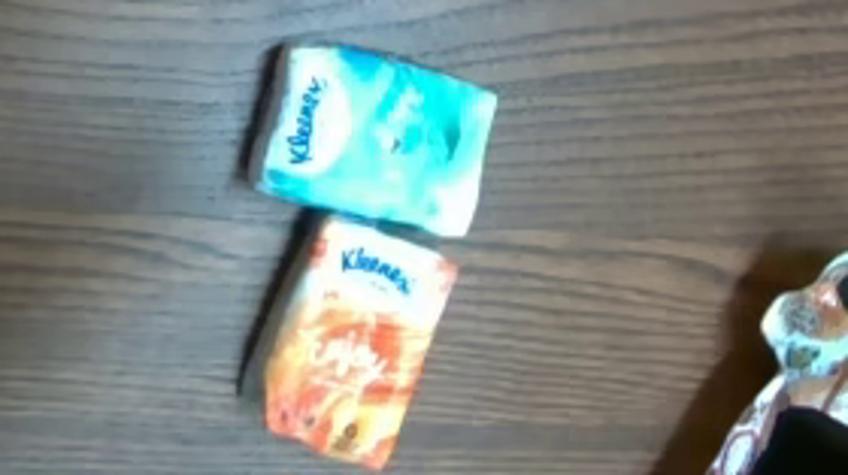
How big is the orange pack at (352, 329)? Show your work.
True size ≈ 7.5 cm
Opposite edges: (311, 446), (386, 236)
Size in the image = sqrt((386 - 311)^2 + (446 - 236)^2) = 223 px
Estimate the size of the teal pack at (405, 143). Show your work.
True size ≈ 7.6 cm
Opposite edges: (264, 111), (483, 161)
Size in the image = sqrt((483 - 264)^2 + (161 - 111)^2) = 225 px
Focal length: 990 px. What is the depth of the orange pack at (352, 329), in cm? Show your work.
Depth = focal length * true size / size in the image = 990 * 7.5 / 223 = 33.3 cm
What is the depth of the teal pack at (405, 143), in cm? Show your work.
Depth = focal length * true size / size in the image = 990 * 7.6 / 225 = 33.4 cm
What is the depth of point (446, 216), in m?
0.33
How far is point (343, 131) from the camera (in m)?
0.33
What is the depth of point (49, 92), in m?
0.34
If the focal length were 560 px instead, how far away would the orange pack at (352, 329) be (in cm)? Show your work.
Depth = focal length * true size / size in the image = 560 * 7.5 / 223 = 18.8 cm
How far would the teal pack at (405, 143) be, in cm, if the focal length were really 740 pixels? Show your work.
Depth = focal length * true size / size in the image = 740 * 7.6 / 225 = 25.0 cm
